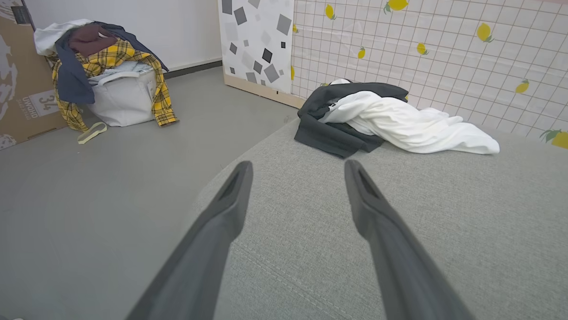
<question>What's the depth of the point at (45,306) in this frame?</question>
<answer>51.8 centimetres</answer>
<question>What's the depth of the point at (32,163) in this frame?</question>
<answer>93.3 centimetres</answer>
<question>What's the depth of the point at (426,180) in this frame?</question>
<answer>30.6 centimetres</answer>
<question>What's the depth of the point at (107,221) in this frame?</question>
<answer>71.1 centimetres</answer>
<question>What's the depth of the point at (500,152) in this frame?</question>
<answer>35.7 centimetres</answer>
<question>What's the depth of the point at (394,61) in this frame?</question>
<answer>92.3 centimetres</answer>
